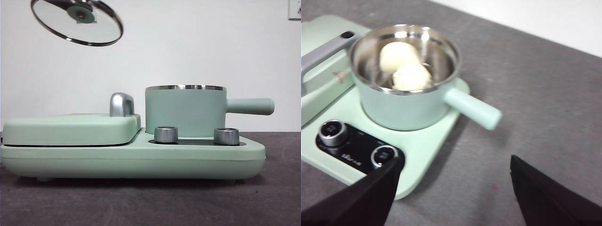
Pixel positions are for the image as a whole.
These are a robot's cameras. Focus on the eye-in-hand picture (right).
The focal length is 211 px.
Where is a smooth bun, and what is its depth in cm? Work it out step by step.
Position in the image: (397, 53)
Edge pixels: (379, 63), (414, 48)
Size in the image = √((414 − 379)² + (63 − 48)²) = 38 px
True size ≈ 6.1 cm
Distance from the camera = focal length × true size / size in the image = 211 × 6.1 / 38 = 33.9 cm
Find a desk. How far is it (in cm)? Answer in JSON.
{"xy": [536, 94], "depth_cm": 50.7}
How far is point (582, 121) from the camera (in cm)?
47.1
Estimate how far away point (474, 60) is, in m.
0.566
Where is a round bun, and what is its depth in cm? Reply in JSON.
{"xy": [412, 75], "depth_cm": 31.2}
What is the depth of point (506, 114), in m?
0.454
